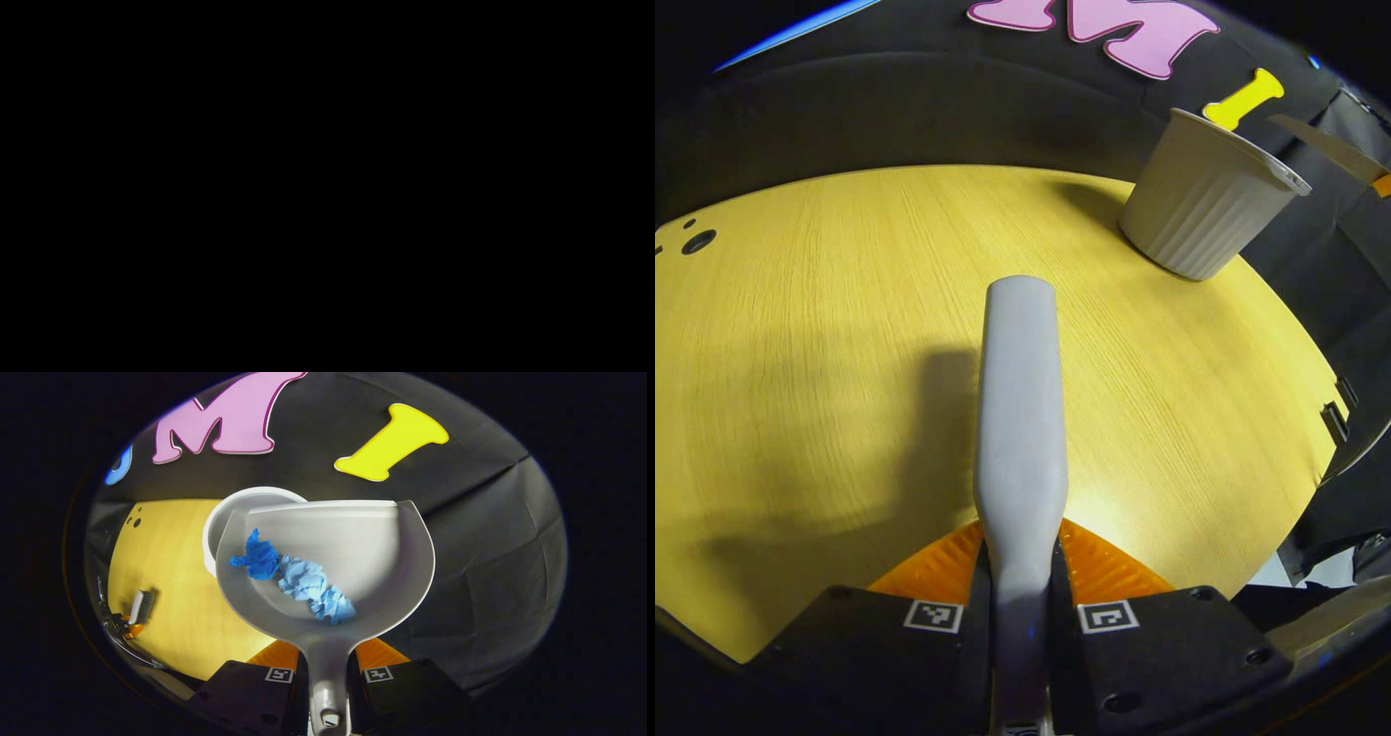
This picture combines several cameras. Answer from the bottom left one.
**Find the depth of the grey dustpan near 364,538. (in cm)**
I'd say 16.1 centimetres.

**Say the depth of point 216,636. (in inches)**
Roughly 11.2 inches.

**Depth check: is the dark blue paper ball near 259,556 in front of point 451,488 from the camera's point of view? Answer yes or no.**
Yes

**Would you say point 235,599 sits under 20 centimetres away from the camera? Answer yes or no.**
Yes

